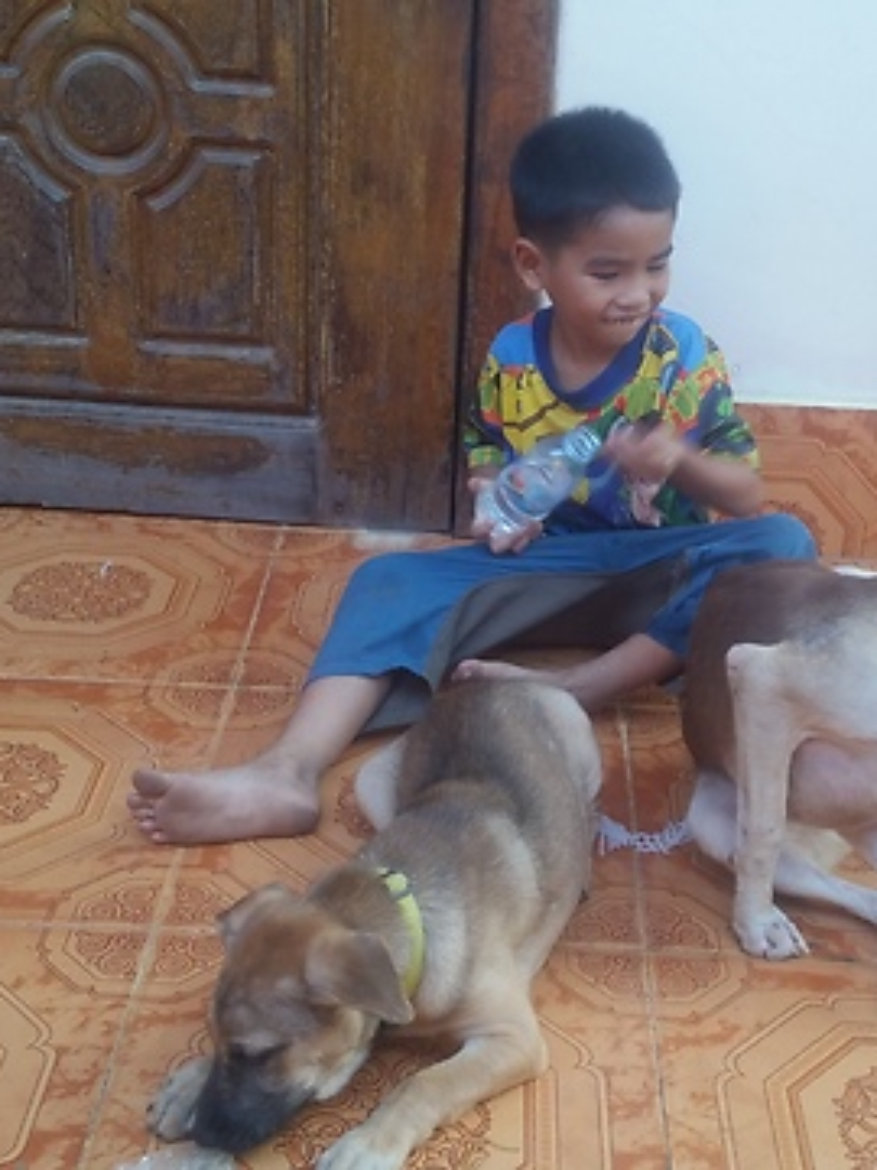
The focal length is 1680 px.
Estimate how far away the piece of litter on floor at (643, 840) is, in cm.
274.6
